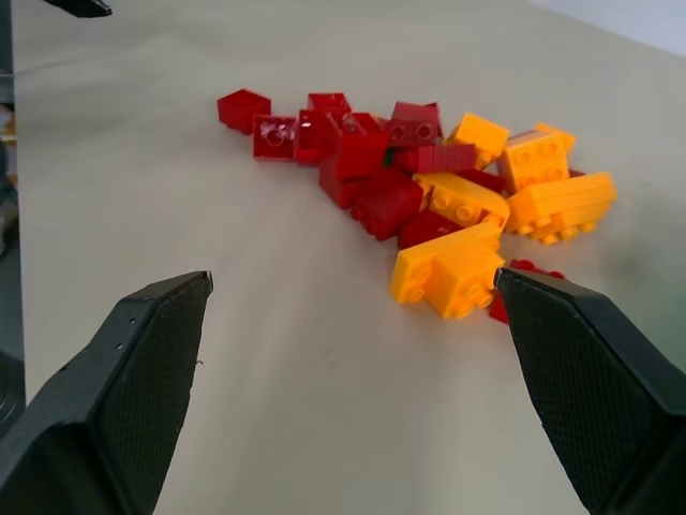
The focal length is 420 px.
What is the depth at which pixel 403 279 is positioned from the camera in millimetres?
209

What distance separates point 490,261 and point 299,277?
3.89 inches

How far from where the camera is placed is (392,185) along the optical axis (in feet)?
0.812

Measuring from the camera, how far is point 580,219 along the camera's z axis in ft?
0.825

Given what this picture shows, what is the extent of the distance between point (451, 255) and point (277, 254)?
0.096m

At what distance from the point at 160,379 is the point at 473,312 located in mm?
181

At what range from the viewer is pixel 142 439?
6.5 cm

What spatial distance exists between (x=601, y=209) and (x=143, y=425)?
0.277 meters

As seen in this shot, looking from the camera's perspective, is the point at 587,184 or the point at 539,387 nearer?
the point at 539,387

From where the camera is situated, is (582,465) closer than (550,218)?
Yes

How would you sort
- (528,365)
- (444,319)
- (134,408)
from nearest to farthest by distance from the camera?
1. (134,408)
2. (528,365)
3. (444,319)

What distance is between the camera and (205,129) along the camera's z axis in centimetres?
33.1

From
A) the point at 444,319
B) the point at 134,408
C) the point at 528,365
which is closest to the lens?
the point at 134,408

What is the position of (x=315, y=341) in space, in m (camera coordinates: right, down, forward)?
(-0.010, 0.040, 0.203)

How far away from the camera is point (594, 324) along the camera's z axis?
6.8cm

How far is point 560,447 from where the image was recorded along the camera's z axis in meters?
0.075

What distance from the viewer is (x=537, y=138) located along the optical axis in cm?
26.2

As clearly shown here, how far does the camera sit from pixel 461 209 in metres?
0.240

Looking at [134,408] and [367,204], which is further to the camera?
[367,204]

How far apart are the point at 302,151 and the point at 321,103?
6.6 cm

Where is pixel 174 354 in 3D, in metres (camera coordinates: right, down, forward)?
(-0.030, 0.018, 0.078)

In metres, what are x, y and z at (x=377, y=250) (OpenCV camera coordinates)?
(0.024, -0.004, 0.249)

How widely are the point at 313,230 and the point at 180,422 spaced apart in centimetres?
18.4
